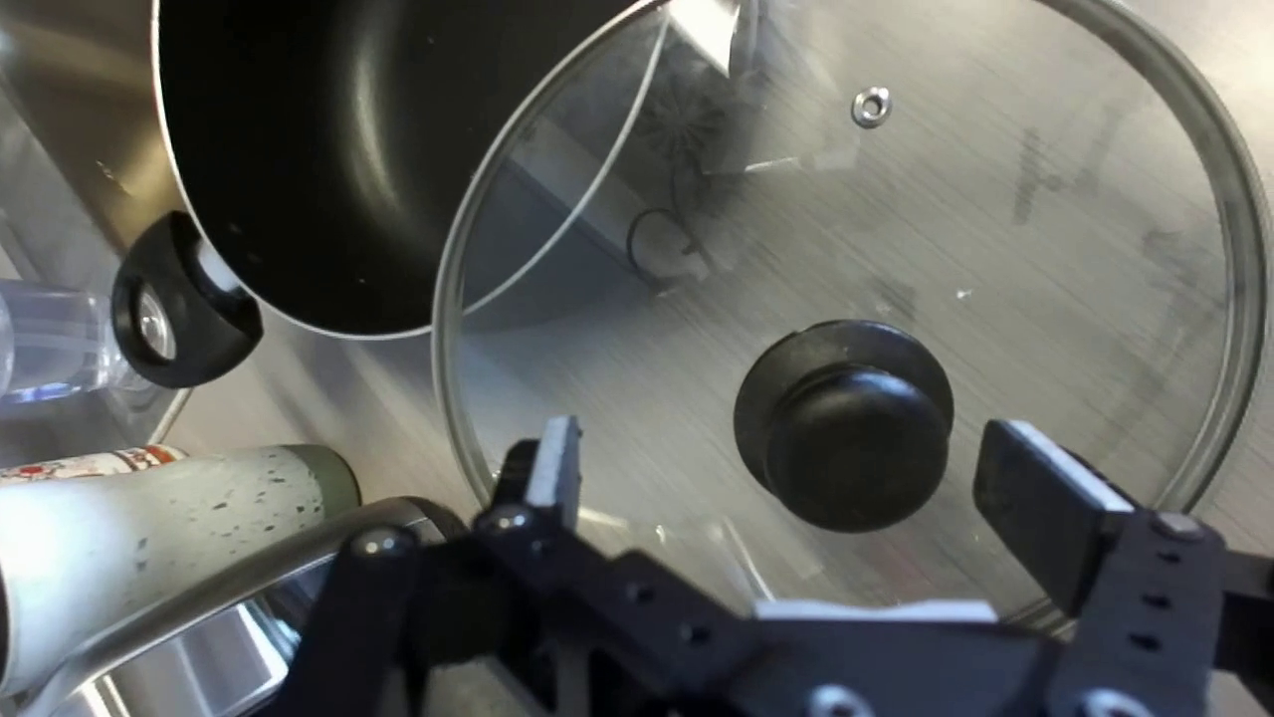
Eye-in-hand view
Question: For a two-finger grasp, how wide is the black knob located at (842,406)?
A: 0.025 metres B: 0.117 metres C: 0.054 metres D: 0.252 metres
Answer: C

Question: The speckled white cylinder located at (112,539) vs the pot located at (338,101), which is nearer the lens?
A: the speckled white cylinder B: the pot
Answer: A

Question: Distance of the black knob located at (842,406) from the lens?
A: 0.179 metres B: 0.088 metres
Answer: A

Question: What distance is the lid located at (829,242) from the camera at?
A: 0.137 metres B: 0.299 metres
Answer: B

